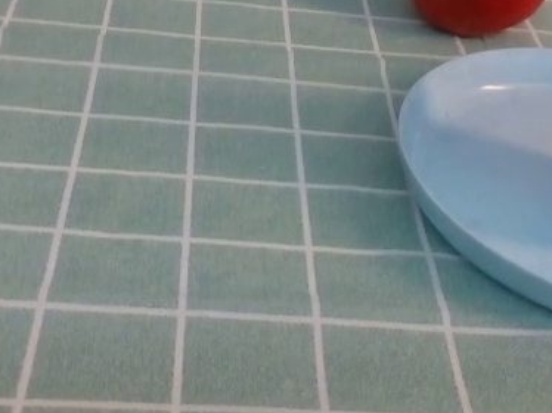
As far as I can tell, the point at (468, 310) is 337 mm from the camera.
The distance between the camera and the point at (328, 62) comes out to 469 mm.
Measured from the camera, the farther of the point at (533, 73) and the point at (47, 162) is the point at (533, 73).
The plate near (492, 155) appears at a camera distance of 412 mm.
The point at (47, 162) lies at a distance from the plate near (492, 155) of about 198 mm.
